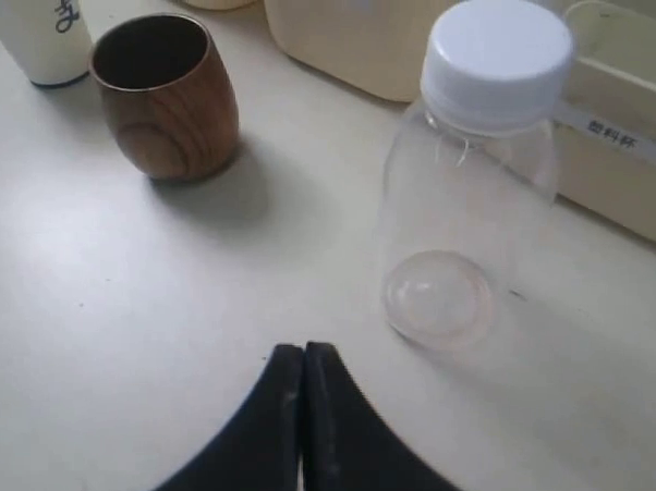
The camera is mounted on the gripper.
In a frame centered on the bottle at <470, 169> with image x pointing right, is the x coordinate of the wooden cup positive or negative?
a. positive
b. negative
b.
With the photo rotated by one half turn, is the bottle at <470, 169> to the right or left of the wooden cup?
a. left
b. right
a.
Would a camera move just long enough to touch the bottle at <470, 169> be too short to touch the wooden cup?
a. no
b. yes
b.
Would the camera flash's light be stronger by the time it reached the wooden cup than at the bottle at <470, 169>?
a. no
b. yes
a.
